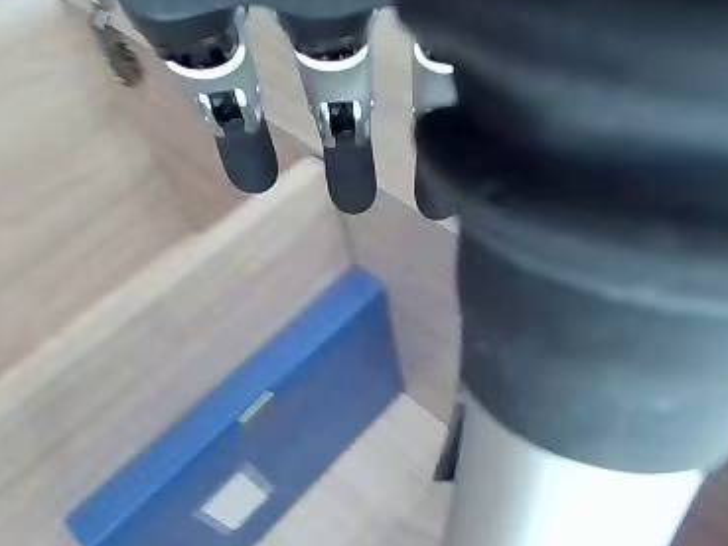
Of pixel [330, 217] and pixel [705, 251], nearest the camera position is pixel [705, 251].
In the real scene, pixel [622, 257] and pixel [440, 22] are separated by 0.042 m, point to point.
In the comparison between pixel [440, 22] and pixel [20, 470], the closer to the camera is pixel [440, 22].
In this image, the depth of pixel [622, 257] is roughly 0.087 m.
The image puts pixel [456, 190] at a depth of 0.101 m.
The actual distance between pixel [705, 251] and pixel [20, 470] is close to 0.413 m.
